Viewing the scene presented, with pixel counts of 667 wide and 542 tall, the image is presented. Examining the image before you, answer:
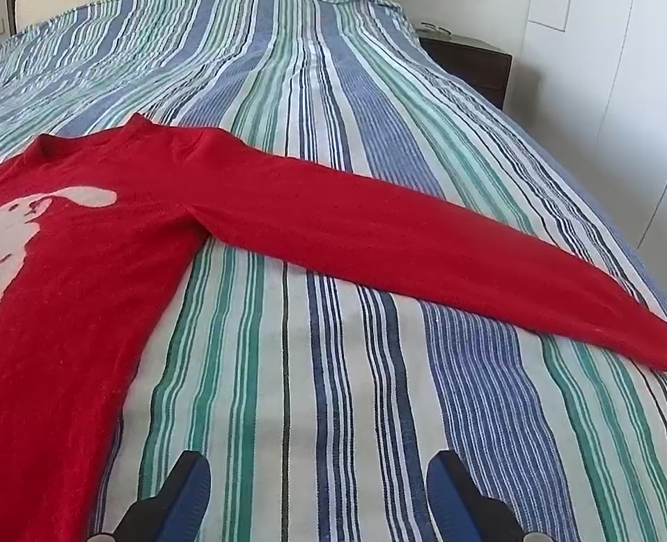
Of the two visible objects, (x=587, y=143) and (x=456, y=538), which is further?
(x=587, y=143)

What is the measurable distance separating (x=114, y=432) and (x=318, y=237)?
0.564 ft

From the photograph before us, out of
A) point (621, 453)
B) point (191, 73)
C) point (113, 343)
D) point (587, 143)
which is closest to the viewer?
point (621, 453)

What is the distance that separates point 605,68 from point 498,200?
4.003 ft

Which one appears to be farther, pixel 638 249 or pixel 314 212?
pixel 638 249

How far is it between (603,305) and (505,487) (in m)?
0.154

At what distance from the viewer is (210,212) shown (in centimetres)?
29.5

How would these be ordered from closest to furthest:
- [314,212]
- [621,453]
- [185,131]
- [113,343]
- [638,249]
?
[621,453], [113,343], [314,212], [185,131], [638,249]

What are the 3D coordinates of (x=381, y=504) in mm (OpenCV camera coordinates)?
(20, 92, 152)

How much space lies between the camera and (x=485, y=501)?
8.1 cm

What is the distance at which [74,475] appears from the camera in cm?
14.4

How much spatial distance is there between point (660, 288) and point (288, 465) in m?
0.324

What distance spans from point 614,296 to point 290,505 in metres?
0.249

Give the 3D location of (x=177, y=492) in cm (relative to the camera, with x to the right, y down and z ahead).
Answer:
(-3.6, 5.0, 8.4)

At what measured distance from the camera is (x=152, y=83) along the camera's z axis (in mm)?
669

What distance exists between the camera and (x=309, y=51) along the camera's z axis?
0.845 metres

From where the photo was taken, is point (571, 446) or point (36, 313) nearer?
point (571, 446)

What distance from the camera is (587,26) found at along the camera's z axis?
1.128m

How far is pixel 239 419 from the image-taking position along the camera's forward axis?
179mm

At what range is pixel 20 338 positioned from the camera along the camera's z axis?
201mm

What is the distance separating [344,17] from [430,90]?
88.9 centimetres

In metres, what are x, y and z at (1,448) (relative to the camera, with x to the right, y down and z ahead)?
(-0.161, 0.077, 0.146)

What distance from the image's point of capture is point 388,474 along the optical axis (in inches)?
6.43
